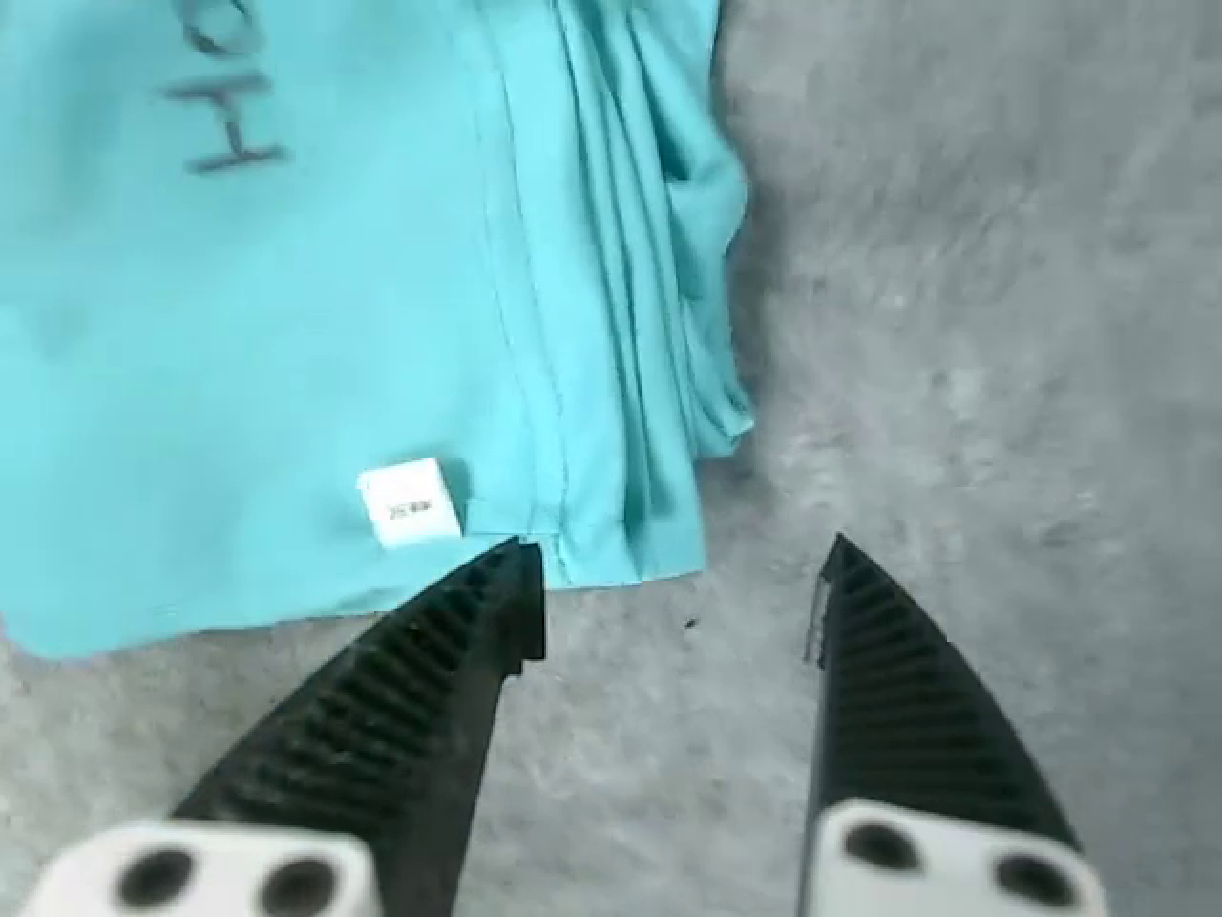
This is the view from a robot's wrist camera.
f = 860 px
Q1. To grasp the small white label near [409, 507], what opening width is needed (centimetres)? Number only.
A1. 1.8

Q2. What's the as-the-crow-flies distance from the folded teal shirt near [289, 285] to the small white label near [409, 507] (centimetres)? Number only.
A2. 4.9

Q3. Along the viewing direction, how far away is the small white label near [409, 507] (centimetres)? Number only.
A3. 17.7

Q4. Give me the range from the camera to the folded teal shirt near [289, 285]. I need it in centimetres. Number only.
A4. 16.9

